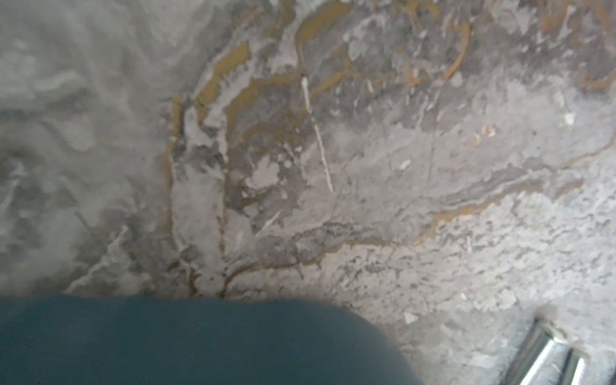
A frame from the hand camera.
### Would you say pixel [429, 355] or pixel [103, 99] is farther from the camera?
Pixel [429, 355]

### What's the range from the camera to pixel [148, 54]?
About 2.9 inches

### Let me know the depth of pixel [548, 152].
About 3.5 inches

